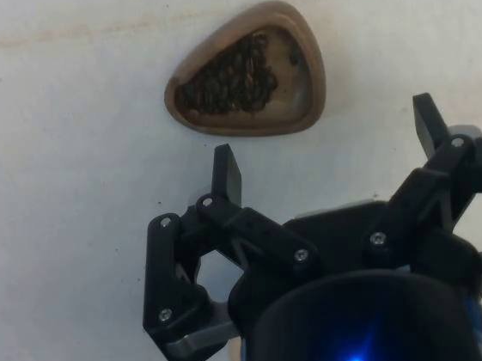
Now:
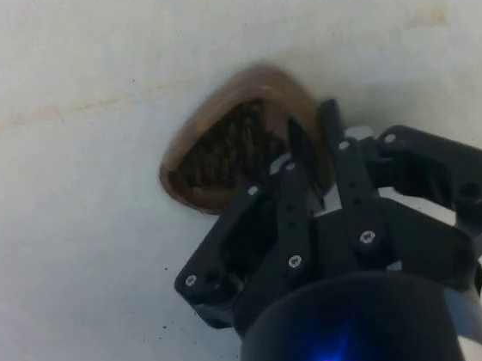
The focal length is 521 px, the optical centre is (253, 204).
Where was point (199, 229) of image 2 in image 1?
[200, 161]
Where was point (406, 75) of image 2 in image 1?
[401, 24]
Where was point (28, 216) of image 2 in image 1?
[31, 139]
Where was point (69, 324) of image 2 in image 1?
[45, 264]
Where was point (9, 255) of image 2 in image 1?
out of view
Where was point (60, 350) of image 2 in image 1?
[29, 295]
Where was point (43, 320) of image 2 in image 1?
[18, 259]
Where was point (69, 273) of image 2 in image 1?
[59, 205]
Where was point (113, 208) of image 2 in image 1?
[120, 135]
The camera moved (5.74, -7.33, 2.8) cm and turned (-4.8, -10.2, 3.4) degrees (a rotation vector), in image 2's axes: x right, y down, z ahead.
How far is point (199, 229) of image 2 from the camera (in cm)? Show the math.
In image 1: (200, 161)
Lens distortion: small
With the camera's turn undone = (200, 161) rotated by (4.8, 10.2, -3.4) degrees = (289, 117)
Parallax in y = 117 - 229 = -112 px
Pixels from centre = 117 - 204 = -87 px
Depth = (focal length × move down - pixels from centre × move ahead) / parallax = (521 × (-7.33) - (-87) × 2.8) / (-112) = (-3818.93 - (-243.6)) / (-112) = -3575.33 / (-112) = 31.9 cm
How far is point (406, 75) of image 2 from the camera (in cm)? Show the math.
In image 1: (401, 24)
Lens distortion: small
With the camera's turn undone = (401, 24) rotated by (4.8, 10.2, -3.4) degrees = (501, -54)
Parallax in y = -54 - 75 = -129 px
Pixels from centre = -54 - 204 = -258 px
Depth = (focal length × move down - pixels from centre × move ahead) / parallax = (521 × (-7.33) - (-258) × 2.8) / (-129) = (-3818.93 - (-722.4)) / (-129) = -3096.53 / (-129) = 24.0 cm
